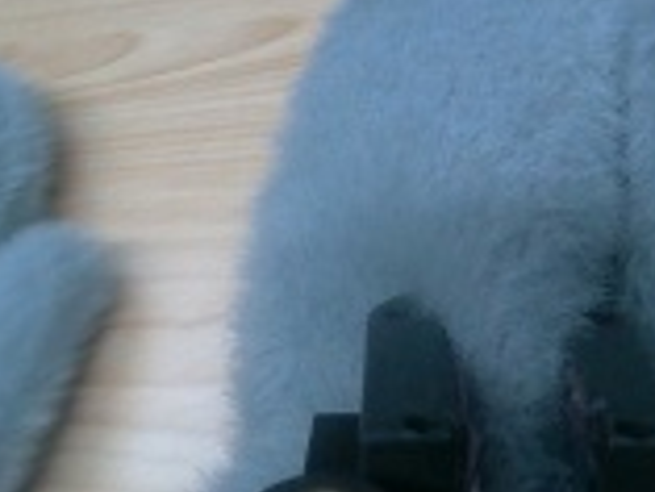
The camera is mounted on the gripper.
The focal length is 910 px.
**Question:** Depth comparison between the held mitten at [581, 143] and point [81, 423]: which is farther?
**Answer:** point [81, 423]

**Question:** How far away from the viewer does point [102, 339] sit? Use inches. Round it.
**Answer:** That's 9 in.

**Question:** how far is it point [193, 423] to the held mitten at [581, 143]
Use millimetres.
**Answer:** 119 mm

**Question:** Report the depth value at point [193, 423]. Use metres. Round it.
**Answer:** Depth: 0.20 m.

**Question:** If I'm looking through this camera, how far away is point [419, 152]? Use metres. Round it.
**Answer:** I'd estimate 0.12 m.

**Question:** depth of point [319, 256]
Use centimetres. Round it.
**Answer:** That's 12 cm.

